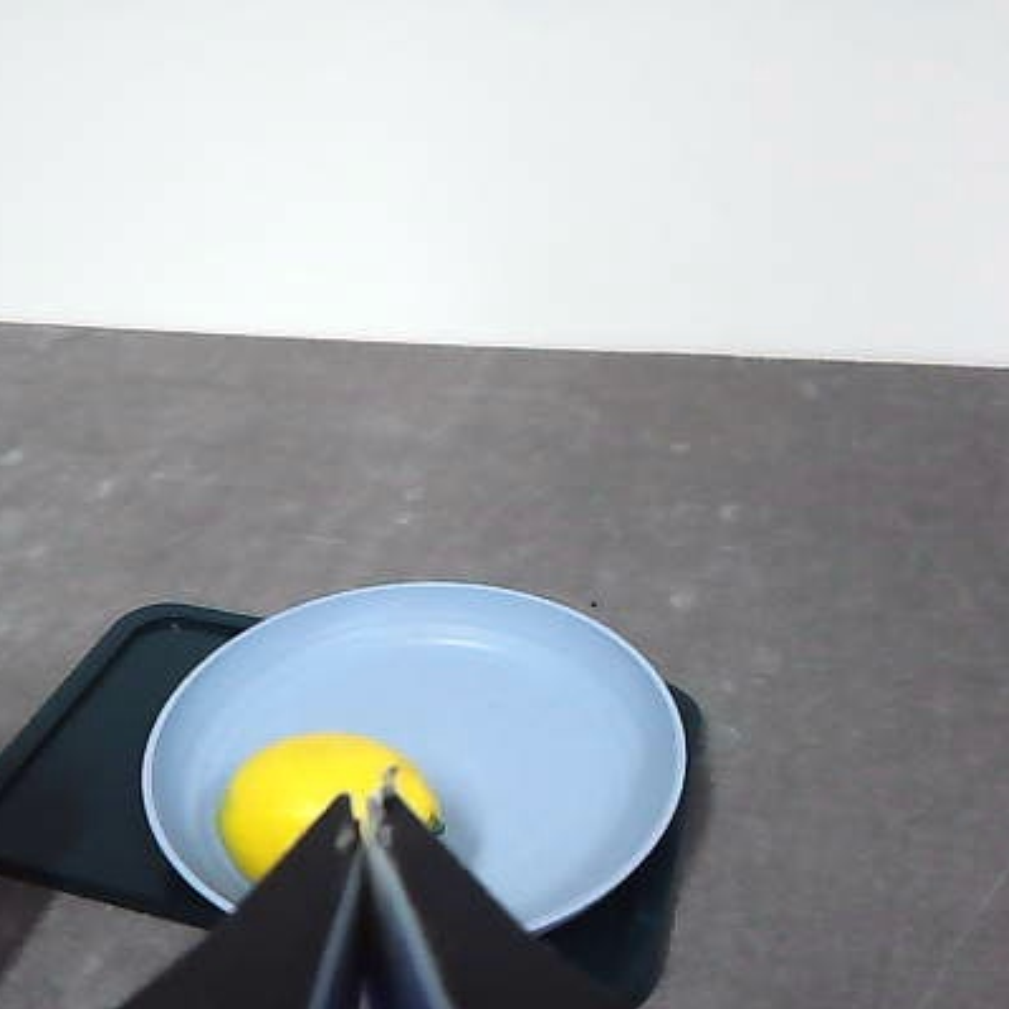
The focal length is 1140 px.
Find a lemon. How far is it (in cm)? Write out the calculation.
Pixel: (292, 777)
Edges: (218, 824), (415, 770)
Span in pixels = √((415 − 218)² + (824 − 770)²) = 204 px
True span ≈ 6.8 cm
Distance from the camera = focal length × true span / span in pixels = 1140 × 6.8 / 204 = 38.0 cm
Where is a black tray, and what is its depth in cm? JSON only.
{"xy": [51, 820], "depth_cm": 44.3}
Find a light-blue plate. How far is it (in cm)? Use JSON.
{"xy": [534, 719], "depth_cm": 45.3}
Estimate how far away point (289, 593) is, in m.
0.564
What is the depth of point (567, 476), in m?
0.635
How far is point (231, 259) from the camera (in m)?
0.808
